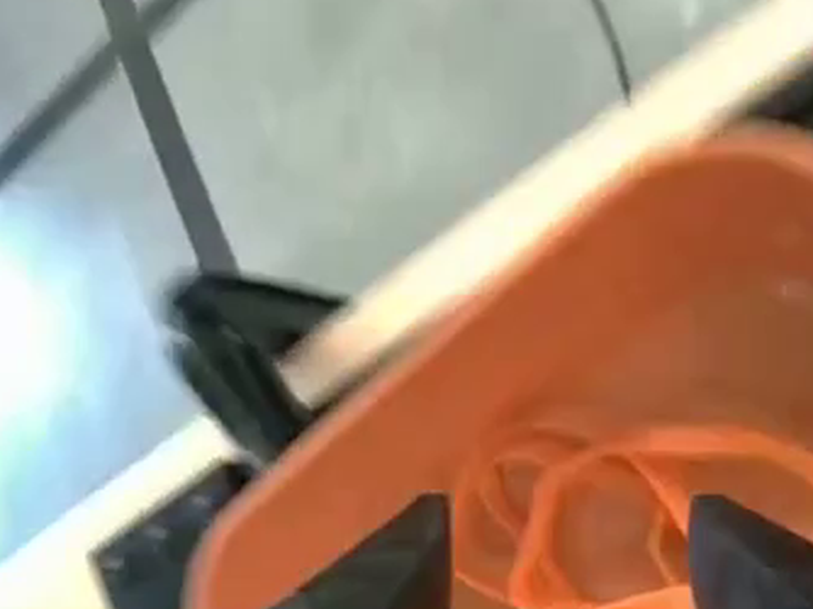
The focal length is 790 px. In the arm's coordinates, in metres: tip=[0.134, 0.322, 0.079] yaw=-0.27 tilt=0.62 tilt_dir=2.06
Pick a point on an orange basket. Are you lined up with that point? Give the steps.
Orange basket: pixel (746, 305)
Where the gripper would land, going straight down: (700, 498)
Offset right in the picture ≈ 0.013 m
Offset up in the picture ≈ 0.042 m
Picture right, in the arm's axes = (cos(yaw), sin(yaw)) = (cos(-0.27), sin(-0.27)) = (0.964, -0.267)
Picture up, in the arm's axes = (-sin(yaw), cos(yaw)) = (0.267, 0.964)
Move = offset right × picture right + offset up × picture up = 0.013 × (0.964, -0.267) + 0.042 × (0.267, 0.964) = (0.024, 0.037) m
New position = tip + move = (0.134, 0.322) + (0.024, 0.037) = (0.158, 0.359) m
Distance to move = √(0.024² + 0.037²) = 0.044 m
Lined up (within 0.02 m)? 0.044 ≥ 0.02, so no
